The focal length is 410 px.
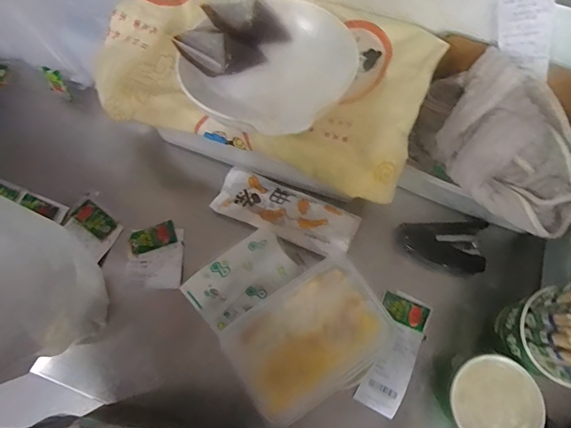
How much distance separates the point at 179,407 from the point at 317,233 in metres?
0.290

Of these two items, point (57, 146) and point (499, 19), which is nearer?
point (499, 19)

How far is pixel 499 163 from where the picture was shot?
1.677 ft

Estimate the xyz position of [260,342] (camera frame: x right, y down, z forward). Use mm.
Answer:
(-27, 138, 439)

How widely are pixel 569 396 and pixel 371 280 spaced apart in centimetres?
29.1

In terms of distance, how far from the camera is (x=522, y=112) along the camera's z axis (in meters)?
0.517

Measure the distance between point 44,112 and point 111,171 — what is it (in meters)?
0.134

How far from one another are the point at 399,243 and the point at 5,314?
0.488 m

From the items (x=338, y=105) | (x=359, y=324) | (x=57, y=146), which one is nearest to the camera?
(x=359, y=324)

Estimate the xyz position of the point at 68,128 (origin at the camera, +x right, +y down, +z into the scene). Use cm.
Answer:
(-34.6, -13.7, 65.1)

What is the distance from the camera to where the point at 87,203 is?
610mm

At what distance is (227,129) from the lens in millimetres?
504

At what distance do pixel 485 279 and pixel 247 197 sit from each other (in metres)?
0.397

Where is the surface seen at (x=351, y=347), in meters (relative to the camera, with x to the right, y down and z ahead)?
(0.070, 0.142, 0.433)

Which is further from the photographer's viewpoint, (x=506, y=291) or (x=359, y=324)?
(x=506, y=291)

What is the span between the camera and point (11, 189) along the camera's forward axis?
2.106 ft

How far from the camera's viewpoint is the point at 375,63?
54.6 centimetres

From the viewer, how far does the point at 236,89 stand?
52.3 centimetres

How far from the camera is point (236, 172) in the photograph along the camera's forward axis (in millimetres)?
633

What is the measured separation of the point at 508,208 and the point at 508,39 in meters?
0.208

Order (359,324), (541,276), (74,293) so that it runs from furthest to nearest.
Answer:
(541,276) → (74,293) → (359,324)

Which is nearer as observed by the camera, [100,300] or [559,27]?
[559,27]

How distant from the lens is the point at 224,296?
0.561m
